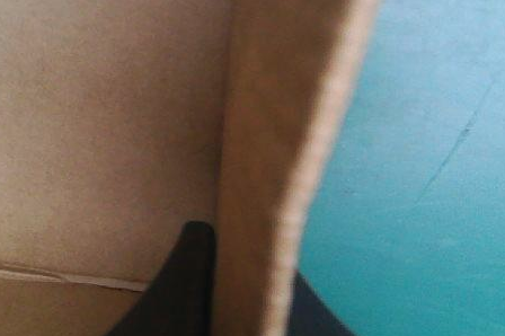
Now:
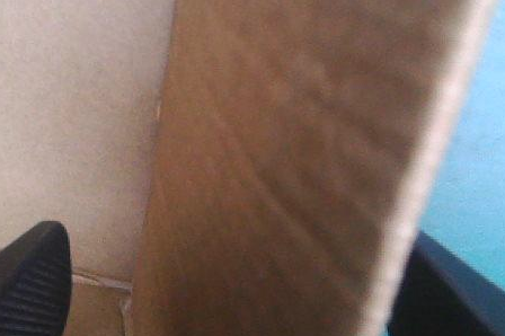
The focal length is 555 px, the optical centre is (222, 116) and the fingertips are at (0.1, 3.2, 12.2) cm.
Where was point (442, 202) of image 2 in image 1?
[359, 167]
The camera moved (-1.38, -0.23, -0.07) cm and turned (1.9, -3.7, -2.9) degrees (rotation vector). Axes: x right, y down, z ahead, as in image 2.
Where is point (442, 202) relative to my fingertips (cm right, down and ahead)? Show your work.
In image 1: (359, 167)
Lens distortion: small
With the camera's turn undone = (359, 167) rotated by (-1.9, 3.7, 2.9) degrees = (395, 195)
Parallax in x = 395 - 442 = -47 px
Pixels from centre = 395 - 222 = 173 px
Depth = (focal length × move right - pixels from centre × move ahead) / parallax = (555 × (-1.38) - 173 × (-0.07)) / (-47) = (-765.9 - (-12.11)) / (-47) = -753.79 / (-47) = 16.0 cm
Right of the camera = (x - centre x) × depth / focal length = (442 - 222) × 16.0 / 555 = 6.3 cm
Down from the camera = (y - centre y) × depth / focal length = (202 - 116) × 16.0 / 555 = 2.5 cm
Offset = (right, down, depth) - fingertips = (6.3, 2.5, 16.0) - (0.1, 3.2, 12.2) = (6.2, -0.7, 3.8) cm
If I closed now, would that point be between the fingertips? no
